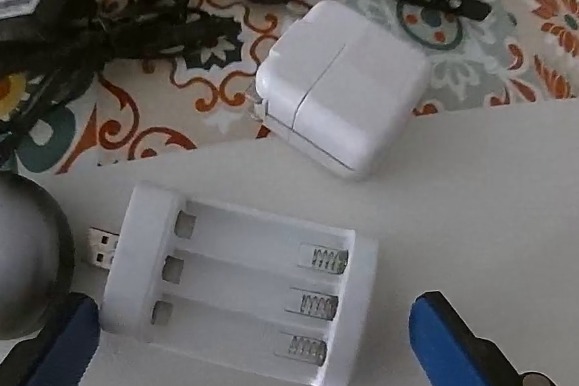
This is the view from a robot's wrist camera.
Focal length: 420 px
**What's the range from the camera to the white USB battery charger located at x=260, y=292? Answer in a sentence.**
The white USB battery charger located at x=260, y=292 lies at roughly 11.8 centimeters from the camera.

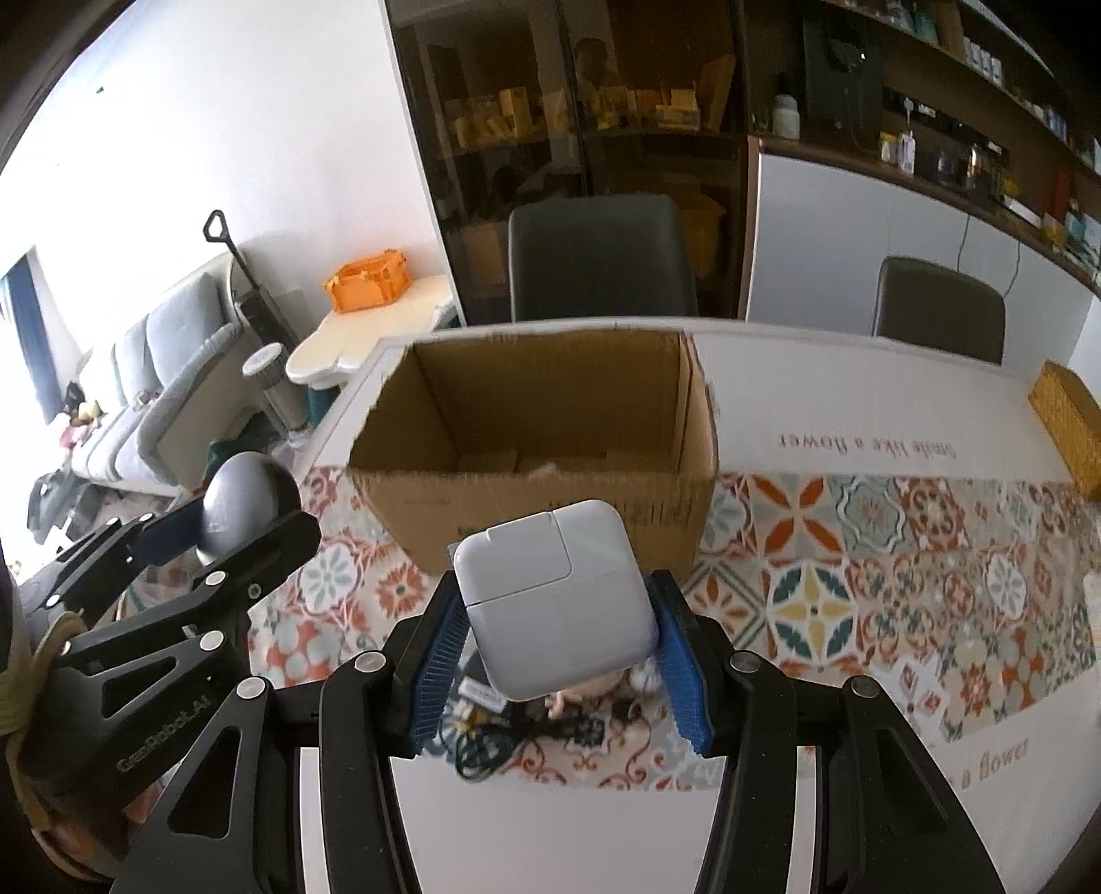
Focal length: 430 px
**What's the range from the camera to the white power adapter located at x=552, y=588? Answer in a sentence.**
The white power adapter located at x=552, y=588 lies at roughly 9.8 centimeters from the camera.

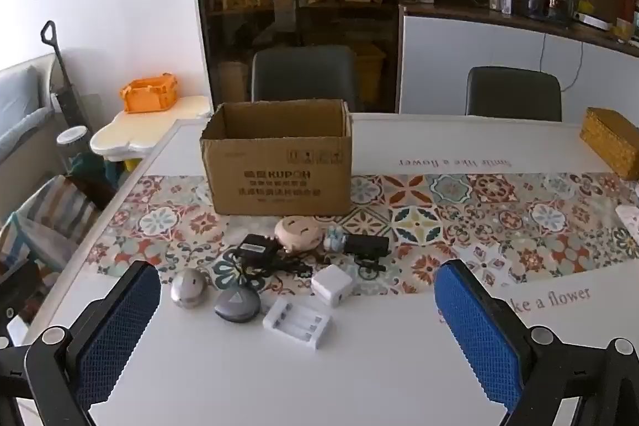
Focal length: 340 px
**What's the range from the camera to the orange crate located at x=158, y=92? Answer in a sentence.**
The orange crate located at x=158, y=92 lies at roughly 164.9 centimeters from the camera.

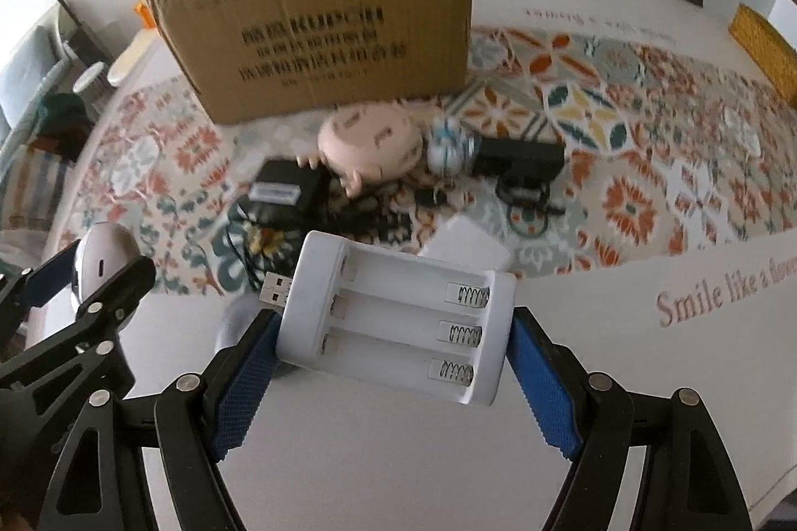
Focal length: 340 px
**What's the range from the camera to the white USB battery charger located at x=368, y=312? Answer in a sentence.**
The white USB battery charger located at x=368, y=312 lies at roughly 10.7 centimeters from the camera.

